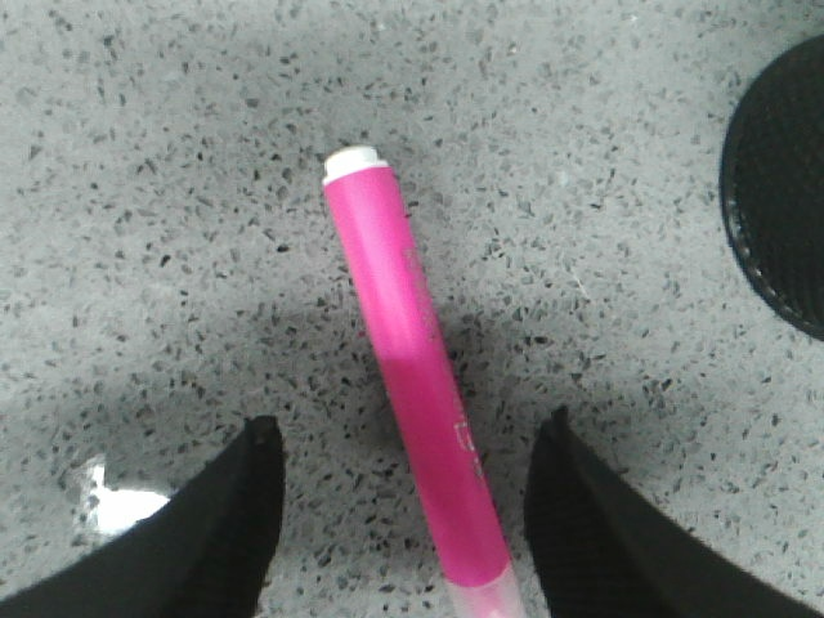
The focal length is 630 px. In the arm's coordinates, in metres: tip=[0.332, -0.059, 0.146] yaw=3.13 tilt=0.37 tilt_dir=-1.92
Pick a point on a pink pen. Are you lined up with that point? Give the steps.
Pink pen: at (420, 386)
Where the gripper would land: (395, 433)
Error right in the picture ≈ 0.005 m
Error up in the picture ≈ 0.010 m
Picture right, in the arm's axes = (cos(yaw), sin(yaw)) = (cos(3.13), sin(3.13)) = (-1.000, 0.012)
Picture up, in the arm's axes = (-sin(yaw), cos(yaw)) = (-0.012, -1.000)
Move = error right × picture right + error up × picture up = 0.005 × (-1.000, 0.012) + 0.010 × (-0.012, -1.000) = (-0.005, -0.010) m
Goal = tip + move = (0.332, -0.059) + (-0.005, -0.010) = (0.327, -0.069) m
Length of the move = √((-0.005)² + (-0.010)²) = 0.011 m
Lined up (within 0.02 m)? 0.011 < 0.02, so yes
